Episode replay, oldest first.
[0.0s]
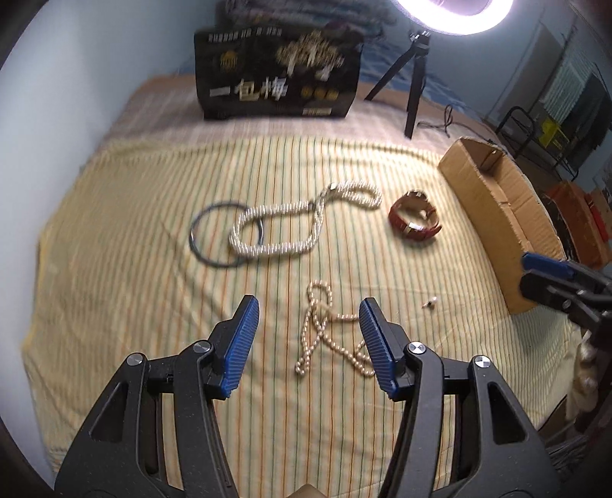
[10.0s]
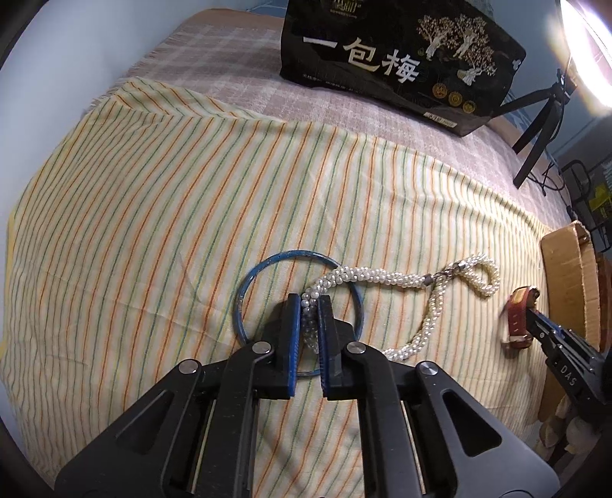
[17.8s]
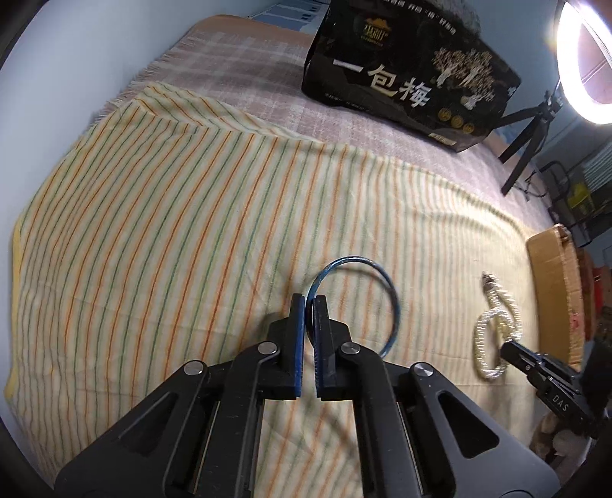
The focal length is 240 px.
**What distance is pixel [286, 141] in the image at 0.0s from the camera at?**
288 millimetres

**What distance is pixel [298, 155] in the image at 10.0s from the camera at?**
153 millimetres

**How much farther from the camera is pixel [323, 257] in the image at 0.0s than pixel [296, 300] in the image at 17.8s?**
105 millimetres

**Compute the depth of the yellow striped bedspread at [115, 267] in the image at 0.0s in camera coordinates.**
174 millimetres

